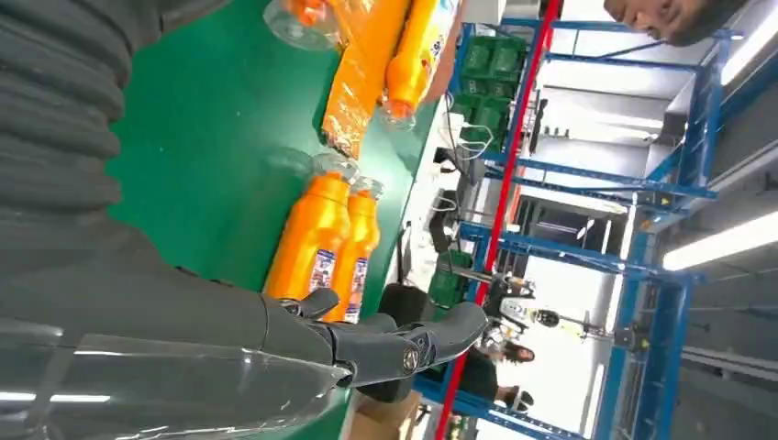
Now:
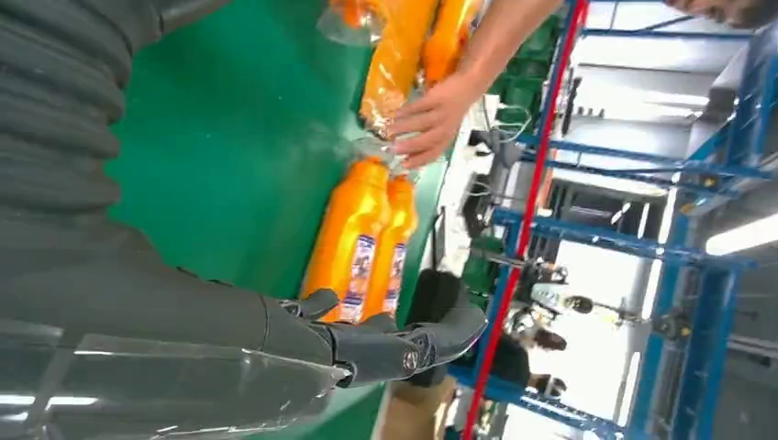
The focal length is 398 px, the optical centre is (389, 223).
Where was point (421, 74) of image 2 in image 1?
[385, 93]
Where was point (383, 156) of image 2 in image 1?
[344, 171]
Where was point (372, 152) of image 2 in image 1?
[334, 168]
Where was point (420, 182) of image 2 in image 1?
[383, 198]
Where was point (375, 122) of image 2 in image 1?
[338, 138]
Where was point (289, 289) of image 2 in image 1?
hidden
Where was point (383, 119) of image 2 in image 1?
[346, 136]
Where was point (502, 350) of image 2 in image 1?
[470, 365]
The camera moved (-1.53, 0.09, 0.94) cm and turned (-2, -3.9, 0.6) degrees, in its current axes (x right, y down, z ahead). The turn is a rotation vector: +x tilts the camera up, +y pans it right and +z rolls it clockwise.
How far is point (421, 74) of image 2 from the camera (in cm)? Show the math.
Same point in image 1: (385, 93)
Lens distortion: small
With the camera's turn undone = (385, 93) rotated by (2, 3.9, -0.6) degrees = (411, 77)
Disparity in x = 411 - 421 = -10 px
Pixels from centre = 411 - 389 = 22 px
Depth = (focal length * move right - pixels from centre * move ahead) / disparity = (398 * (-1.53) - 22 * 0.94) / (-10) = (-608.94 - 20.68) / (-10) = -629.62 / (-10) = 63.0 cm
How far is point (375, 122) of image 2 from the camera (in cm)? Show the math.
Same point in image 1: (338, 138)
Lens distortion: small
With the camera's turn undone = (338, 138) rotated by (2, 3.9, -0.6) degrees = (364, 124)
Disparity in x = 364 - 375 = -11 px
Pixels from centre = 364 - 389 = -25 px
Depth = (focal length * move right - pixels from centre * move ahead) / disparity = (398 * (-1.53) - (-25) * 0.94) / (-11) = (-608.94 - (-23.5)) / (-11) = -585.44 / (-11) = 53.2 cm
